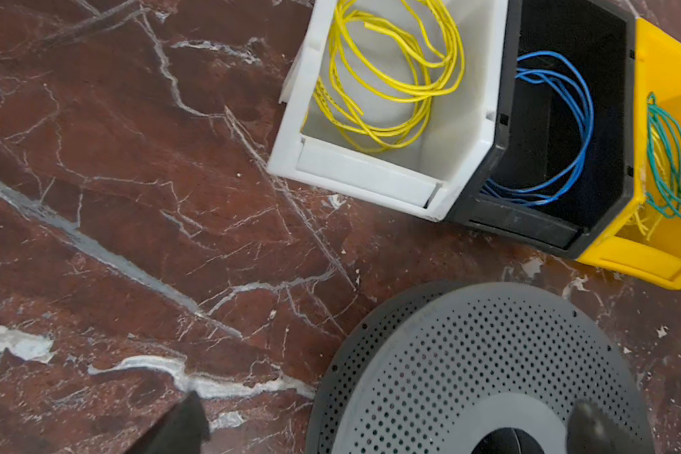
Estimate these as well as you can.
Measuring the gap starting at the grey perforated spool @ (497,356) and ending at the gripper, which direction would the ruler point, from the camera's view, left or right? -> left
Which side of the black bin @ (568,22) would you tap to send it away from the middle of the picture, left or right? -> left
Which side of the image has the grey perforated spool @ (497,356) in it, right or left? -> right
